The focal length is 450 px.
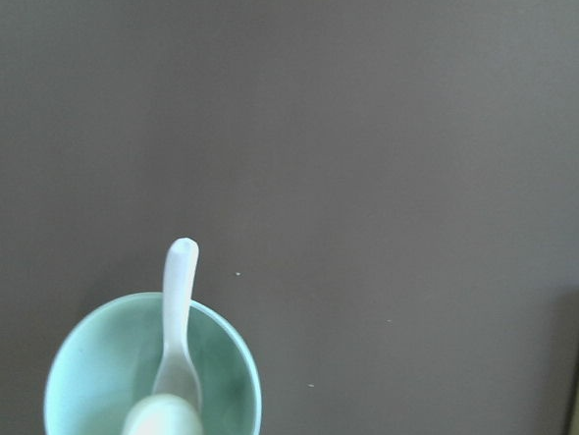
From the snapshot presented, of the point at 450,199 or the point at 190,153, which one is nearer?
the point at 450,199

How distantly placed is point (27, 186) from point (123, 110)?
9.4 cm

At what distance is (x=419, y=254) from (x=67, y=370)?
23.6cm

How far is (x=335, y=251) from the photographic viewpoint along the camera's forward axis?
31.4 cm

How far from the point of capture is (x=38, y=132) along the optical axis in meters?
0.36

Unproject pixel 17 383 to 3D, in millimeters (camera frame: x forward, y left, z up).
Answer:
(335, 200, -122)

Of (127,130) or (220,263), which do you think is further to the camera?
(127,130)

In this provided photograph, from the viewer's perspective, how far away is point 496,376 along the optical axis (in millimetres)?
291

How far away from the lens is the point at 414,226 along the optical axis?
30.9 cm

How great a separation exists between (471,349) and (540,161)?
0.13 m

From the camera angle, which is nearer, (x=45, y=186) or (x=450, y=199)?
(x=450, y=199)

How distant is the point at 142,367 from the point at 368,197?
0.623ft

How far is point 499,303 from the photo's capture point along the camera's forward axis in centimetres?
29.6

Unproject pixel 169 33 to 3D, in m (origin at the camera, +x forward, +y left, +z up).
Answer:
(0.353, 0.092, 0.141)

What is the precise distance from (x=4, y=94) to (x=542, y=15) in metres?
0.41

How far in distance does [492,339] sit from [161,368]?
218mm

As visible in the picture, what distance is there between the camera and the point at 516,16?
1.035 feet

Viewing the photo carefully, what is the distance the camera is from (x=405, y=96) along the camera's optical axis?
12.59 inches

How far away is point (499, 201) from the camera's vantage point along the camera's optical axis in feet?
0.99

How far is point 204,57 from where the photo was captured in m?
0.35

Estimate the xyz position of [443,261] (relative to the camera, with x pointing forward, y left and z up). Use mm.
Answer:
(303, -104, -30)
